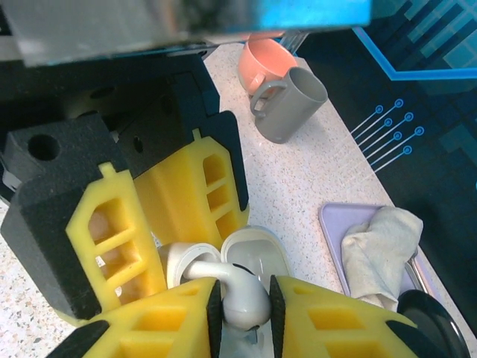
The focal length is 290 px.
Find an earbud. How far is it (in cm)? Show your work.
Location: (247, 309)
Opposite edges: (206, 262), (263, 323)
Size in the image = √((263 - 206)² + (323 - 262)²) = 83 px
True size ≈ 2.5 cm
Depth = focal length × true size / size in the image = 290 × 2.5 / 83 = 8.7 cm
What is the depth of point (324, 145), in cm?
61.8
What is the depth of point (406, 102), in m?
0.598
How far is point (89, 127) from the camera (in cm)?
7.0
